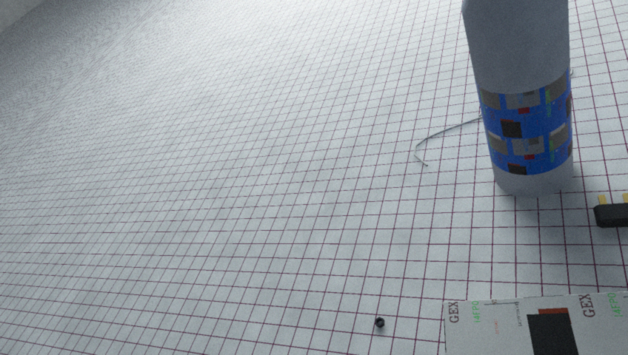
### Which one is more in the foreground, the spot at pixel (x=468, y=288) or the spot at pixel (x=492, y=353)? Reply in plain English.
Of the spot at pixel (x=468, y=288) and the spot at pixel (x=492, y=353), the camera is closer to the spot at pixel (x=492, y=353).

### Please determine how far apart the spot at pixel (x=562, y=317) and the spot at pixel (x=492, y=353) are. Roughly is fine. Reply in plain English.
The direct distance between the spot at pixel (x=562, y=317) and the spot at pixel (x=492, y=353) works out to 6 centimeters.

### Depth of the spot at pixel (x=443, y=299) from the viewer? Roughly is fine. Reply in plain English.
The distance between the lens and the spot at pixel (x=443, y=299) is 48 centimeters.

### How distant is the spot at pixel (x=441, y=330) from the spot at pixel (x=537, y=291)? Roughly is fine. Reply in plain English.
The vector from the spot at pixel (x=537, y=291) to the spot at pixel (x=441, y=330) has a length of 10 centimeters.

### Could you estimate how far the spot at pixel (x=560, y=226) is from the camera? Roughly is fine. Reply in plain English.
Relative to the camera, the spot at pixel (x=560, y=226) sits at a depth of 48 centimeters.

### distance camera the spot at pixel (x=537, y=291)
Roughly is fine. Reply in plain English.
In this image, the depth of the spot at pixel (x=537, y=291) is roughly 44 centimeters.

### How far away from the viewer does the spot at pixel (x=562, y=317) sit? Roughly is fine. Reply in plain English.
The z-distance from the camera to the spot at pixel (x=562, y=317) is 33 centimeters.

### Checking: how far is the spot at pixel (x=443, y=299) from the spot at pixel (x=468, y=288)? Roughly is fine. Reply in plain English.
In the real scene, the spot at pixel (x=443, y=299) and the spot at pixel (x=468, y=288) are separated by 3 centimeters, point to point.

